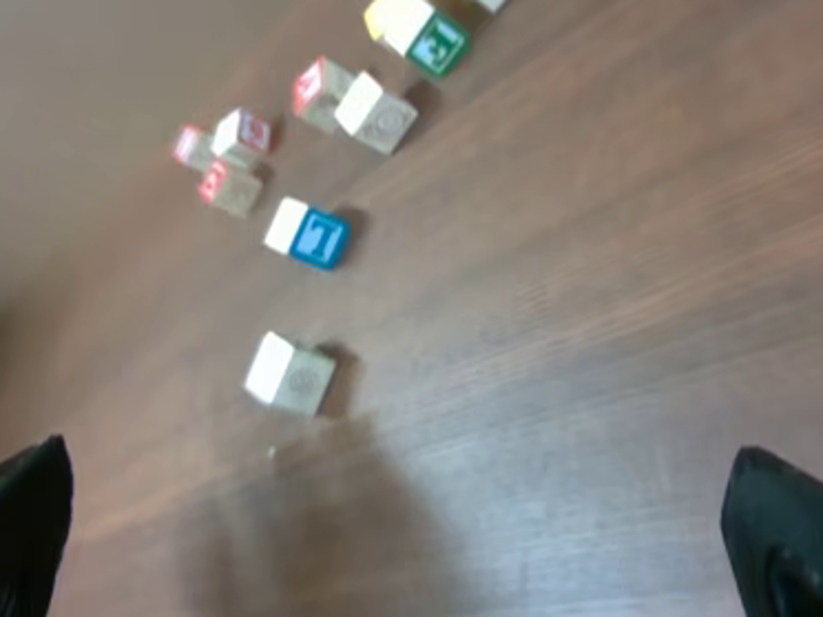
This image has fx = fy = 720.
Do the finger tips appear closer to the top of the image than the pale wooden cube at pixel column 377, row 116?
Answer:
no
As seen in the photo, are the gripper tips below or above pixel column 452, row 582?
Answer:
above
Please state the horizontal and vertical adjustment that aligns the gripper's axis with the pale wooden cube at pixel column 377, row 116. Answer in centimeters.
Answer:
1.3 centimeters left, 4.1 centimeters down
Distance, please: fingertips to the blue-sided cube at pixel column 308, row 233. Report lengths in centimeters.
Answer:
30.8 centimeters
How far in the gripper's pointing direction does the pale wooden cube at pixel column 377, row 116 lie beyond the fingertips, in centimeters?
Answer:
30.7 centimeters
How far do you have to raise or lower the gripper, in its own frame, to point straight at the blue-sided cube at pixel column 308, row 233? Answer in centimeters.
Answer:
10.2 centimeters down
